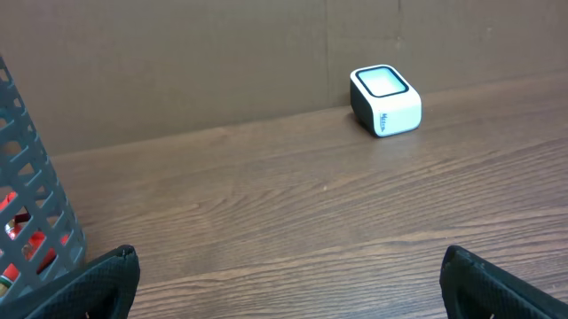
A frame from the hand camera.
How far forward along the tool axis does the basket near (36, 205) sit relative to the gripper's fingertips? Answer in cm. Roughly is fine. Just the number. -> 12
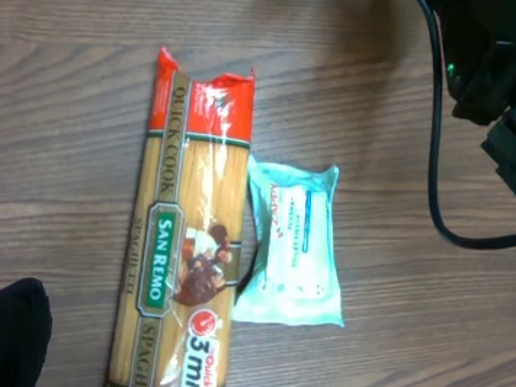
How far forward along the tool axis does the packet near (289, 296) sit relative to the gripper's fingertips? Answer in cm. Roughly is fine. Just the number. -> 20
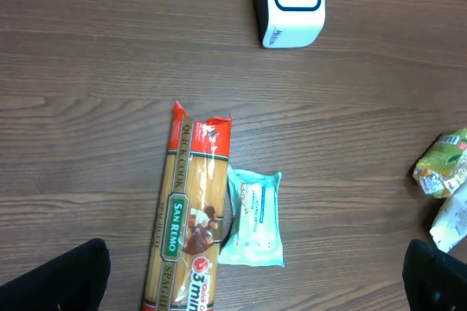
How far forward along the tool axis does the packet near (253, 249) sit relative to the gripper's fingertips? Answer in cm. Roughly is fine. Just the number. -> 20
